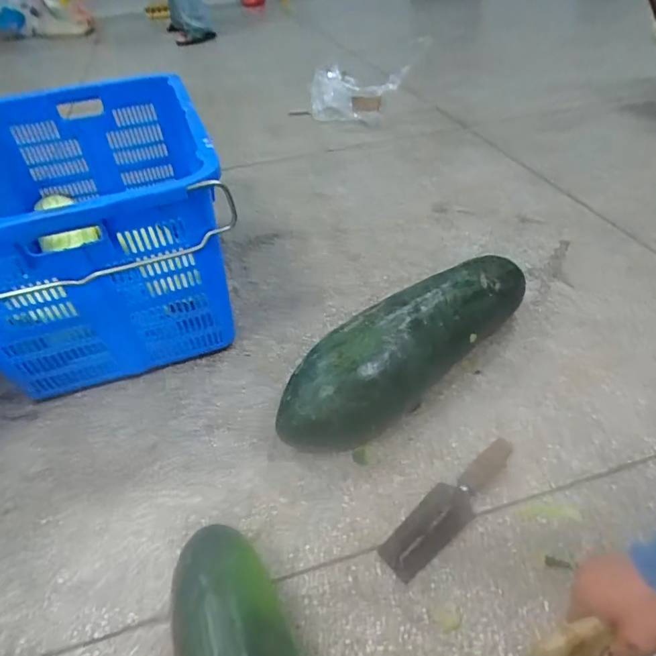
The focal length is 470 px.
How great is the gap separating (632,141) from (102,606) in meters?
1.707

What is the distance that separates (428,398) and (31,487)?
2.105ft

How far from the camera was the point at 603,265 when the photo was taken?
3.431 ft

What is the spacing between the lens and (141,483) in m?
0.717

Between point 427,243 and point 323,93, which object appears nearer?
point 427,243

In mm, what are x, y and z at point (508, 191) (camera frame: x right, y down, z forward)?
(476, -359, 1246)

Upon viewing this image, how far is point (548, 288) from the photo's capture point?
1.008 metres

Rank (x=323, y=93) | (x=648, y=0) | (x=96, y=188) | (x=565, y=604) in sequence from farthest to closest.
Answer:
(x=648, y=0) > (x=323, y=93) > (x=96, y=188) > (x=565, y=604)

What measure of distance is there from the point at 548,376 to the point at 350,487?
41.8cm

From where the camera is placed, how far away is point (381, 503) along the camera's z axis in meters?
0.679

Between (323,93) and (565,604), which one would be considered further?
(323,93)

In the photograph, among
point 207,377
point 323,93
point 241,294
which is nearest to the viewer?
point 207,377

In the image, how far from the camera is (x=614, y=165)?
1.374 meters

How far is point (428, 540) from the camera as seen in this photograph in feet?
2.089

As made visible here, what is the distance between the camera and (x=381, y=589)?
0.596 m

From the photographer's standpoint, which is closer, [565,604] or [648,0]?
[565,604]

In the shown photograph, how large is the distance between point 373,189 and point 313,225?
180 millimetres

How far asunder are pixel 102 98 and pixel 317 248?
57.4 cm

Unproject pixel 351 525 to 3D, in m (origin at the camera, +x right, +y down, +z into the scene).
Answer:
(0.032, 0.275, 0.660)

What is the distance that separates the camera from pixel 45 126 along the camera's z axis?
1063 millimetres

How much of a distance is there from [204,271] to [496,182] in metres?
0.884

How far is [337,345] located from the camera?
714 millimetres

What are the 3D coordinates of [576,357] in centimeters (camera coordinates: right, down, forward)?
(45.9, 5.4, 87.5)
